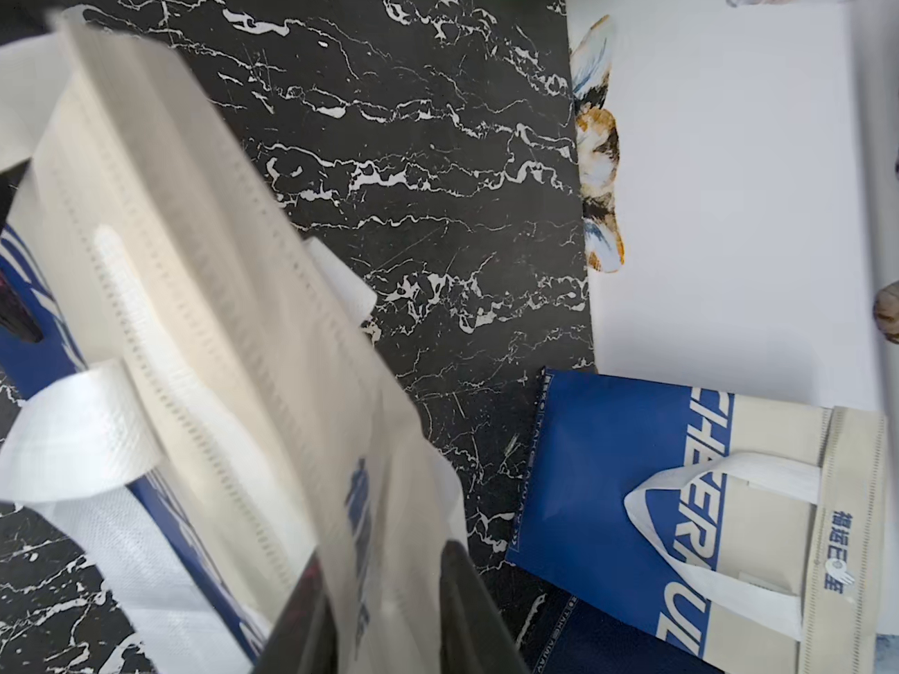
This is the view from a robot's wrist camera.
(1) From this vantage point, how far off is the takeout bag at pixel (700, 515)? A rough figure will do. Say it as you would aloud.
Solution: thirty-eight centimetres
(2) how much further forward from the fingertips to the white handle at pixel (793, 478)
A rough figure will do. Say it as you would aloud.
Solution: nineteen centimetres
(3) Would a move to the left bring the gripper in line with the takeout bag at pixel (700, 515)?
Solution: no
